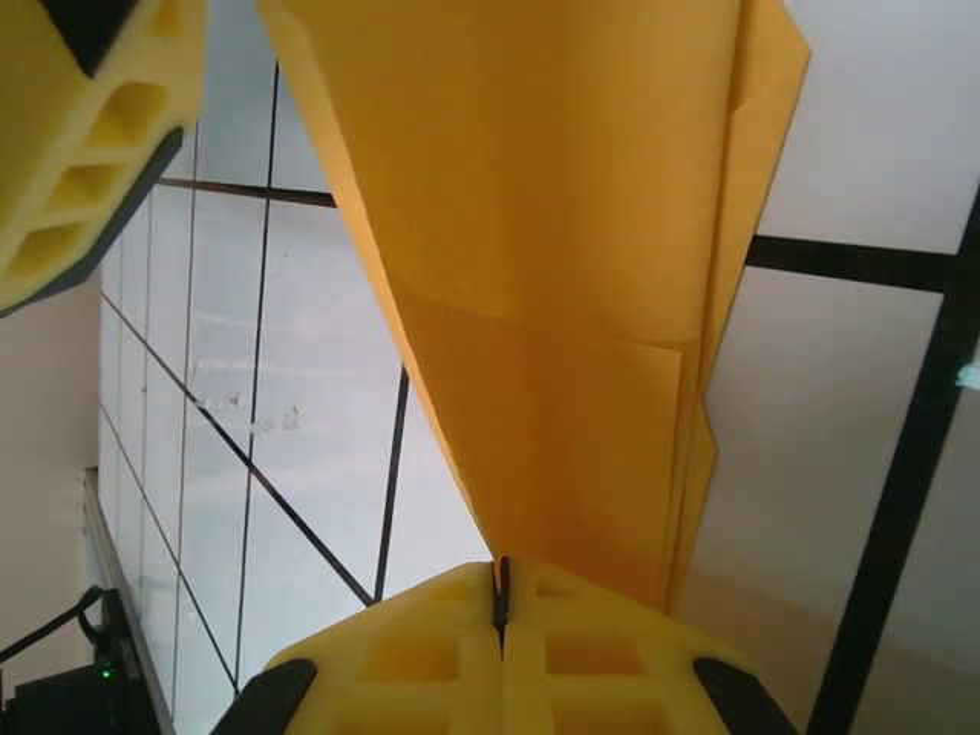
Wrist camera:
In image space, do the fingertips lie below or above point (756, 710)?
The fingertips appear above point (756, 710) in the photo.
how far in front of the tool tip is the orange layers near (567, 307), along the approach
Along the tool axis, the orange layers near (567, 307) sits beyond the tool tip by 0.6 inches.
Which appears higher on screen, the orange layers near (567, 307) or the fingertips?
In the picture, the orange layers near (567, 307) appears higher than the fingertips.
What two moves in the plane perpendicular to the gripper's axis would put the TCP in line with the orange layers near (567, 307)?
To line the gripper up with the orange layers near (567, 307) in its own frame, it should move 0.4 inches right and 1.6 inches up.
